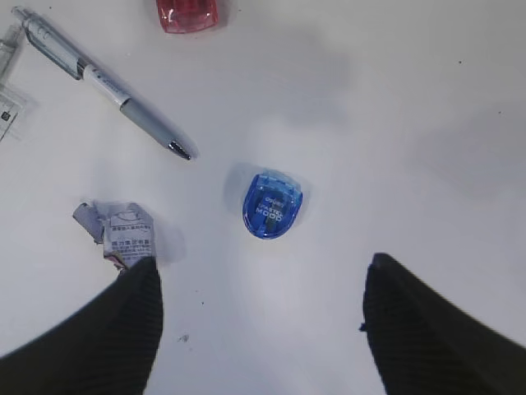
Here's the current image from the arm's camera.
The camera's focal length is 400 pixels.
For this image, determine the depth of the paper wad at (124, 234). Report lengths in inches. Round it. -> 10 inches
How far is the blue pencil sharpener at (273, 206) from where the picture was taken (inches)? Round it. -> 10 inches
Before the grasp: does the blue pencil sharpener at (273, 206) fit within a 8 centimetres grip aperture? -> Yes
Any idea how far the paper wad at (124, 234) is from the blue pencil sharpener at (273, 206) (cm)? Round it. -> 10 centimetres
